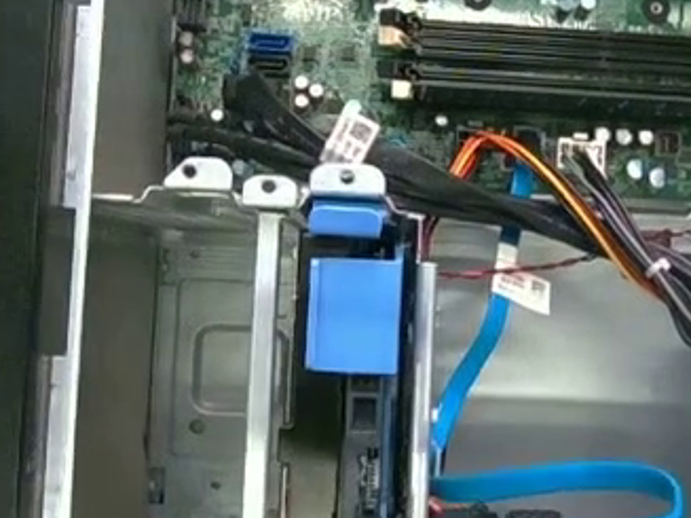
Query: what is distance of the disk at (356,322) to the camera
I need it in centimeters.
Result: 19.5
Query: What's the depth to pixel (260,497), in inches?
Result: 7.8
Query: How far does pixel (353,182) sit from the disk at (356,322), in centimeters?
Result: 3.2
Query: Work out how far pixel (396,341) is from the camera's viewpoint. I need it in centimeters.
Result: 19.7
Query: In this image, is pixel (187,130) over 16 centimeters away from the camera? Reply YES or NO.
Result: YES
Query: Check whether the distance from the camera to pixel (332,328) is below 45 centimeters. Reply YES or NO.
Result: YES
